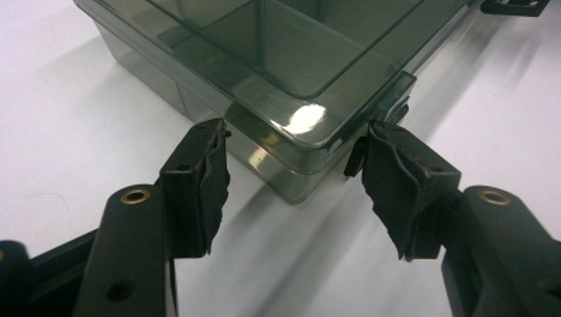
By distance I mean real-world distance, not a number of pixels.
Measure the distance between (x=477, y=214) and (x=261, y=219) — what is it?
74 mm

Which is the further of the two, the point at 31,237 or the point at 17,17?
the point at 17,17

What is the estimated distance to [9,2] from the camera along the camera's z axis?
0.612 feet

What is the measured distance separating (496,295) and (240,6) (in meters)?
0.121

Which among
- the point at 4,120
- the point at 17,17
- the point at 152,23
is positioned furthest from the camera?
the point at 17,17

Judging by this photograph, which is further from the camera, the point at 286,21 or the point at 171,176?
the point at 286,21

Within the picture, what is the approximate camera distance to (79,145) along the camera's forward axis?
0.133 meters

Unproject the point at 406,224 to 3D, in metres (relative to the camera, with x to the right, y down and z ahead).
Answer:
(0.030, 0.016, 0.074)

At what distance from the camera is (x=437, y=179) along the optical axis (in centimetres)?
6.9

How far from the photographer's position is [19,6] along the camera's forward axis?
185mm

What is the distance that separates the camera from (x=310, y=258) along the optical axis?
0.111 metres

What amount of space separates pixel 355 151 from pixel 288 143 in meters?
0.025

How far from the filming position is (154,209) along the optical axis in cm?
6.6

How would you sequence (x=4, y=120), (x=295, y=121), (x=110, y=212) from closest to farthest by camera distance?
(x=110, y=212) → (x=295, y=121) → (x=4, y=120)

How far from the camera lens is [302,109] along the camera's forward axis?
0.092 meters

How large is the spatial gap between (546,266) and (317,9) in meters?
0.154

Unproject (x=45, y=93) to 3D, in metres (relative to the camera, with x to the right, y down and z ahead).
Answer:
(-0.116, -0.032, 0.148)

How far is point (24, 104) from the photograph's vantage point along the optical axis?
0.472 ft

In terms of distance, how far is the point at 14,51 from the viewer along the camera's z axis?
16.4 cm

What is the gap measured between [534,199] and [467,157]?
0.030 m

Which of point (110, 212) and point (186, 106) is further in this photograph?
point (186, 106)

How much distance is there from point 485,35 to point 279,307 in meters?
0.197

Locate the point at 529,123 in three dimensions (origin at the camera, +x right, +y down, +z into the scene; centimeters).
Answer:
(12.2, -1.7, 15.0)
